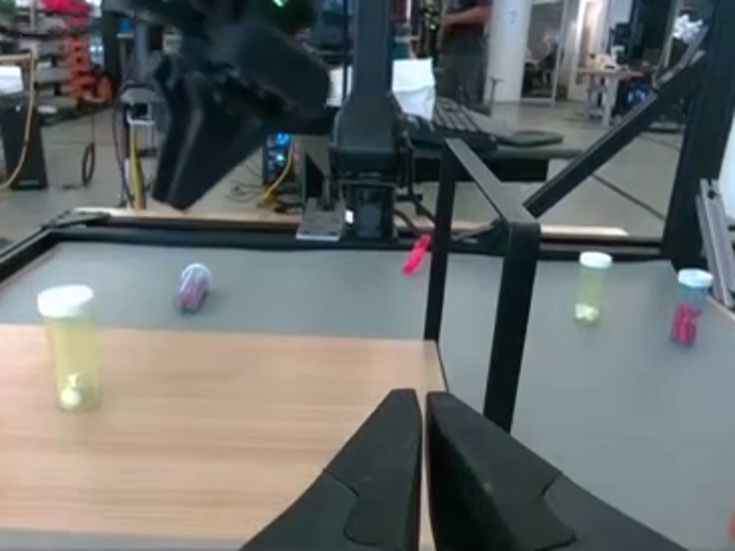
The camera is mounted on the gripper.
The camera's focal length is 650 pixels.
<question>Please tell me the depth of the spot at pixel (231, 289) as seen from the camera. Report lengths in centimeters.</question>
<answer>65 cm</answer>
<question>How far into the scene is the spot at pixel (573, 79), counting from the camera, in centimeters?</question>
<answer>330 cm</answer>
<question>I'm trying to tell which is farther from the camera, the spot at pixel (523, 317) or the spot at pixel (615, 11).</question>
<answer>The spot at pixel (615, 11)</answer>
